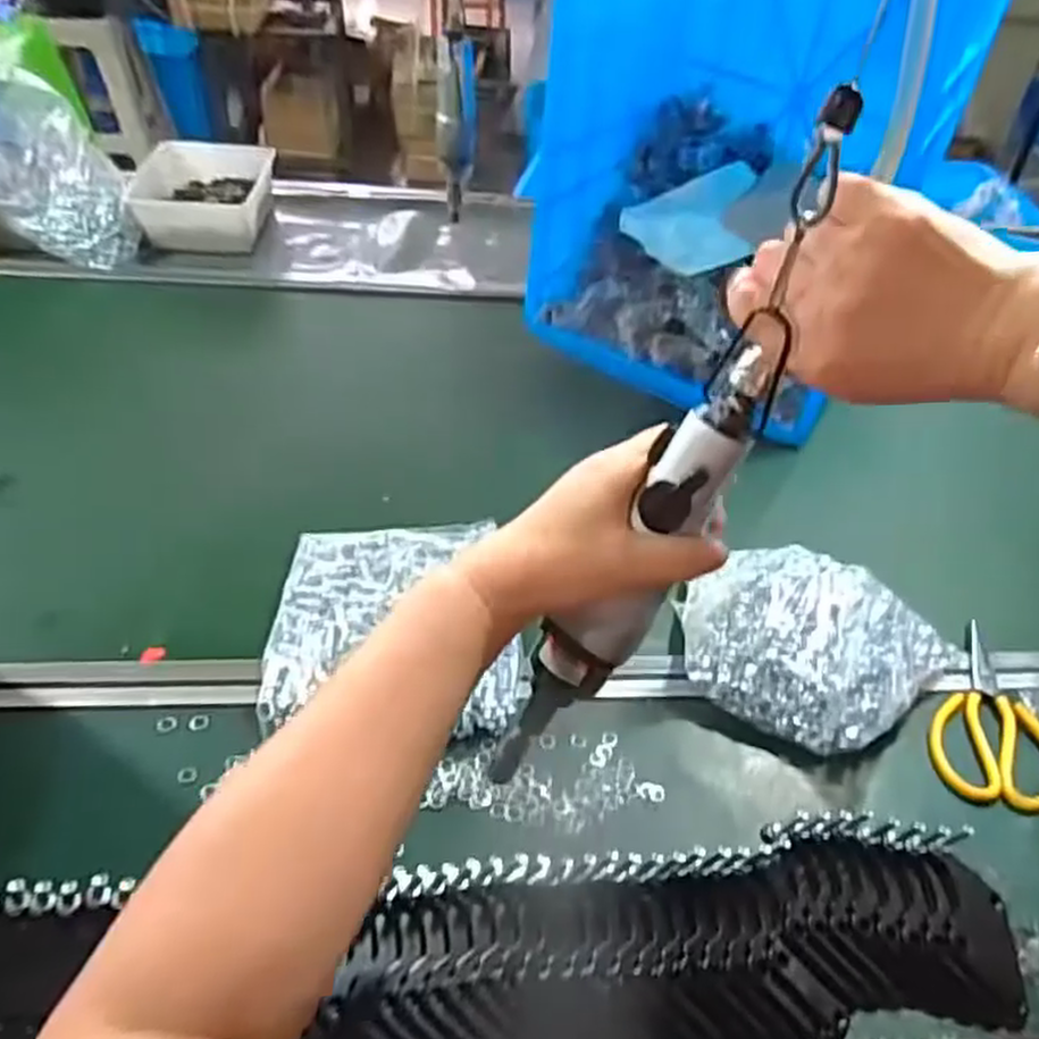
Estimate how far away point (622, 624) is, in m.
0.39
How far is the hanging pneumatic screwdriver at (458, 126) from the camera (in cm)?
95.3
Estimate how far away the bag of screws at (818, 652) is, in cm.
70.1
